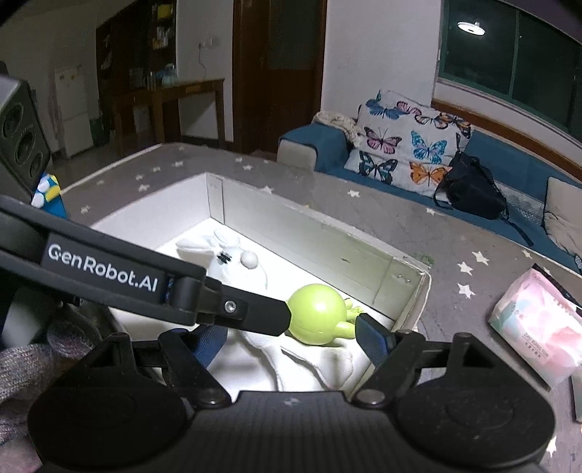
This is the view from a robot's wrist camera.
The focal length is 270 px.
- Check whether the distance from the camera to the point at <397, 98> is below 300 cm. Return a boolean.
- True
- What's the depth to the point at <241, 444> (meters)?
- 0.041 m
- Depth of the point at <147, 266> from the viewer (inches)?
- 2.7 in
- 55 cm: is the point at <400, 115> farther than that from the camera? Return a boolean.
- True
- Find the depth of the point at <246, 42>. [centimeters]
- 177.6 cm
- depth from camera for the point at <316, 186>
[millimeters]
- 465 mm
